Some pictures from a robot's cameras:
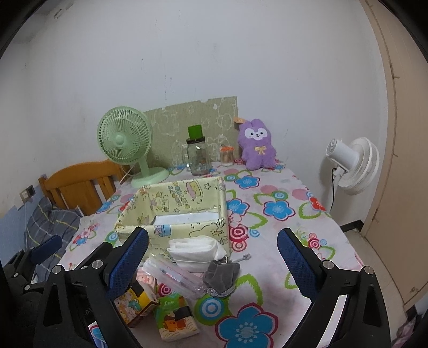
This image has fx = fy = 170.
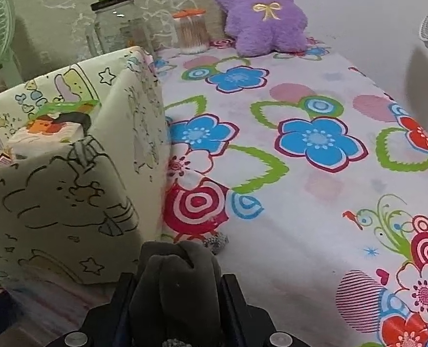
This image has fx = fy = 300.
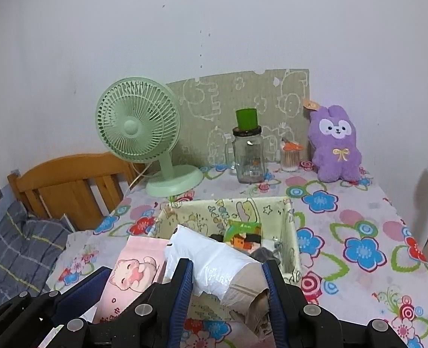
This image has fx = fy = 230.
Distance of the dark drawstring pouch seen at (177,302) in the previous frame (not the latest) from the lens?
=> Its depth is about 83 millimeters.
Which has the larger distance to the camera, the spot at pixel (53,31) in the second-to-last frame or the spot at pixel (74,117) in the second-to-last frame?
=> The spot at pixel (53,31) in the second-to-last frame is further away.
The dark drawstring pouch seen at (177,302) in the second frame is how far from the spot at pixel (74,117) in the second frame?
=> Around 168 millimeters.
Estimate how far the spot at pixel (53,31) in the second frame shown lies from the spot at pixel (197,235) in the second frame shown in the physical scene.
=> roughly 577 millimeters
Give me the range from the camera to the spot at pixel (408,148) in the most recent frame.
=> It's 569 millimeters away.
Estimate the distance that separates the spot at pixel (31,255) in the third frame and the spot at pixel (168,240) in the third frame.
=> Somewhere around 957 millimeters.
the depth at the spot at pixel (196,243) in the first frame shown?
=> It's 211 millimeters away.
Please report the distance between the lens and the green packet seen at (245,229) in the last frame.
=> Approximately 319 millimeters.
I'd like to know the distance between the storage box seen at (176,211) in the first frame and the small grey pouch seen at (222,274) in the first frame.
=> Around 232 millimeters, point to point.
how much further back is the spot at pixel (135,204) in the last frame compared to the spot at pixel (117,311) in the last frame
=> The spot at pixel (135,204) in the last frame is farther by 479 millimeters.
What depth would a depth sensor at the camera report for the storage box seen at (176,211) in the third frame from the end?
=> I'd estimate 398 millimeters.
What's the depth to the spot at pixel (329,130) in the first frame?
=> Looks like 664 millimeters.
